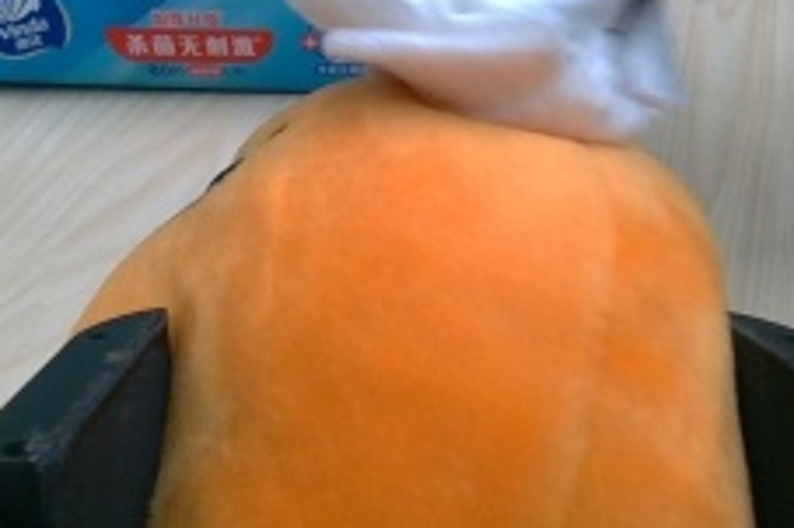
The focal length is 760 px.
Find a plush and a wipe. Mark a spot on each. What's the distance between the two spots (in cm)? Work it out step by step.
Plush: at (452, 487), depth ~ 7.4 cm
Wipe: at (543, 54), depth ~ 9.1 cm
Difference in the image plane ~ 5.0 cm
Depth difference = 9.1 - 7.4 = 1.7 cm
Distance = sqrt(difference in the image plane**2 + depth difference**2) = sqrt(5.0**2 + 1.7**2) = 5.3 cm
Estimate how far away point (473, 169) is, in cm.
8.1
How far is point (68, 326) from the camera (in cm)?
22.0
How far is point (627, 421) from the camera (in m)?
0.078
